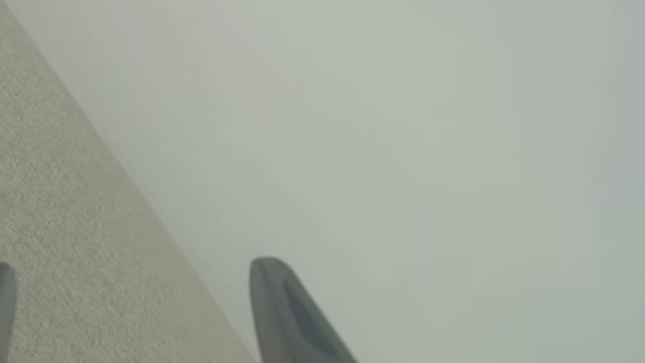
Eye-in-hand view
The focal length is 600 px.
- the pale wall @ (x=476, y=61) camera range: 64.5 cm
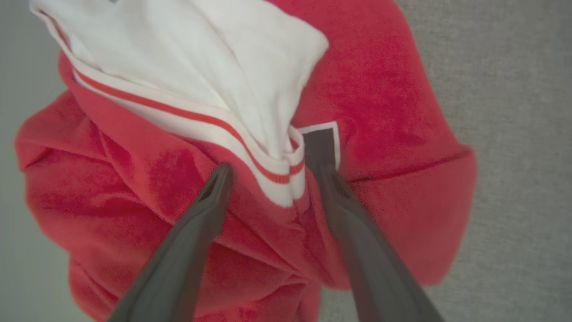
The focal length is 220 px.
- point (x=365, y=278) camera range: 5.9 cm
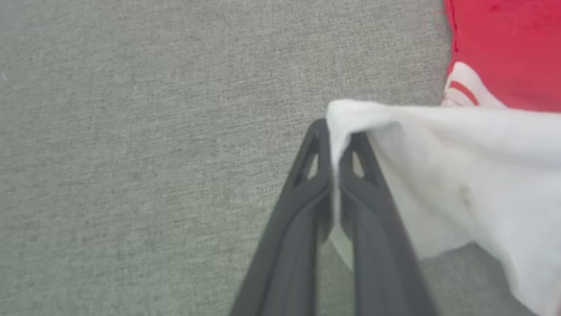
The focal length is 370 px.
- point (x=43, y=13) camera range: 23.5 cm
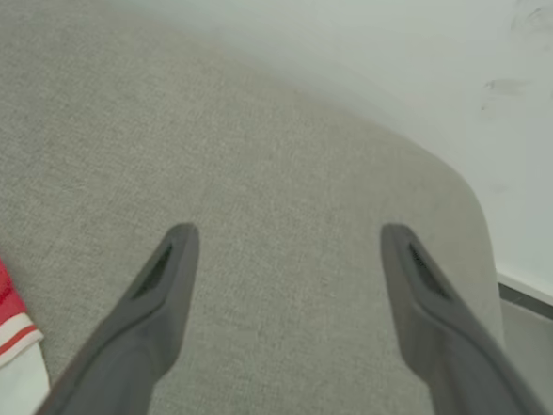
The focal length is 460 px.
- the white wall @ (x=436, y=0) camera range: 49.8 cm
